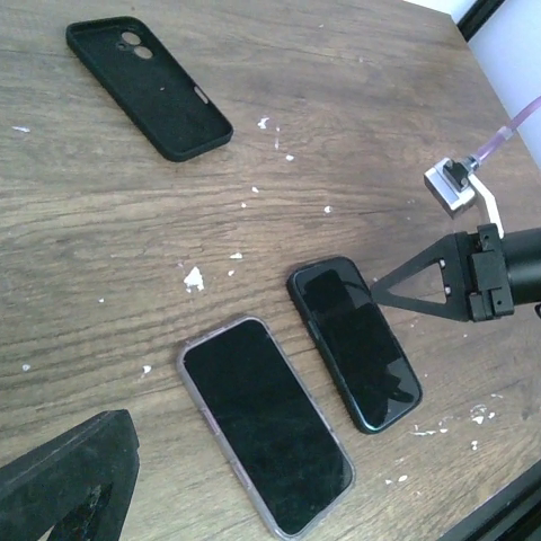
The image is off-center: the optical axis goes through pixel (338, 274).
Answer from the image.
Suppose the fingertips of the gripper sit at the origin. Along the camera axes, x right, y down, z forward, where is the phone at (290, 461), in cm?
(-3.4, 9.7, 21.5)
